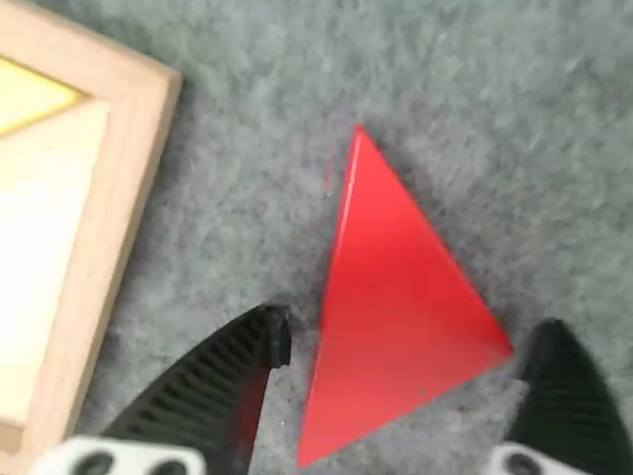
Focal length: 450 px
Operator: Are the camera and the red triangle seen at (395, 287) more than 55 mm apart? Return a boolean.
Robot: True
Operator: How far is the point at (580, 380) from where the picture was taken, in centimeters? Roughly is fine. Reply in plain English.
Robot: The depth of the point at (580, 380) is 9 cm.
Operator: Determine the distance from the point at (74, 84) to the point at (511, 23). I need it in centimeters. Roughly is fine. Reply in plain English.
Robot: The estimated distance from the point at (511, 23) to the point at (74, 84) is 9 cm.
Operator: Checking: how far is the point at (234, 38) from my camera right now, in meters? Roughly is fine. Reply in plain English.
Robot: The point at (234, 38) lies at roughly 0.09 m from the camera.
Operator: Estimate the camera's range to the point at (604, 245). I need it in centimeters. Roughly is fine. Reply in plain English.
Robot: The estimated depth of the point at (604, 245) from the camera is 11 cm.
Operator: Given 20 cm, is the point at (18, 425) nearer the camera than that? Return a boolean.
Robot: True
